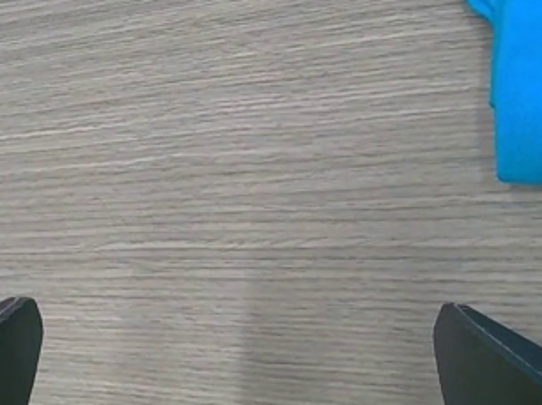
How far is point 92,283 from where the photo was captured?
0.27 meters

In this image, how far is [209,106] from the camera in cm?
27.2

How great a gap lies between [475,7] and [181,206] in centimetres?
12.3

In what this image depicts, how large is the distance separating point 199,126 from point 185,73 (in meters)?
0.03

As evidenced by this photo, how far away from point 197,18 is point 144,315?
12.3 centimetres

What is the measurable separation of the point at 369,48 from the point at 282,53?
0.03 meters

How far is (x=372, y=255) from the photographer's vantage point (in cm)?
22.7

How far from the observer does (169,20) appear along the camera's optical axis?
294mm

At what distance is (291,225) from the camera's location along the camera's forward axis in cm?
24.2

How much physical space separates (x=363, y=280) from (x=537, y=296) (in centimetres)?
5.3

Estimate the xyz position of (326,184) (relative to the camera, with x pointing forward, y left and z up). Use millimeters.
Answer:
(241, -19, 6)

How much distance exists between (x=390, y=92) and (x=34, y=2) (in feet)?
0.61

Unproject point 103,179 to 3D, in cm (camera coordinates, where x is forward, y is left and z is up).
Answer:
(28.2, 6.8, 0.9)

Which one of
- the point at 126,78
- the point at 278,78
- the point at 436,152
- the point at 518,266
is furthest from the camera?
the point at 126,78

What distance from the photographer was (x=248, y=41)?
274mm

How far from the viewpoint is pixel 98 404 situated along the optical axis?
0.824 ft

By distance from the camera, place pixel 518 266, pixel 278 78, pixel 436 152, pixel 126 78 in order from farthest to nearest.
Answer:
pixel 126 78 > pixel 278 78 > pixel 436 152 > pixel 518 266

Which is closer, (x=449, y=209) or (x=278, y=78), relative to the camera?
(x=449, y=209)

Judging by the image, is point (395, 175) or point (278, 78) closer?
point (395, 175)

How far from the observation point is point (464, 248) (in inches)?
8.50

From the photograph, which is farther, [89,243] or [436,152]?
[89,243]

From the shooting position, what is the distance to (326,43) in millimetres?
259

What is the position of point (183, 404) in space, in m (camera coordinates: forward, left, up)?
(0.238, 0.031, -0.070)
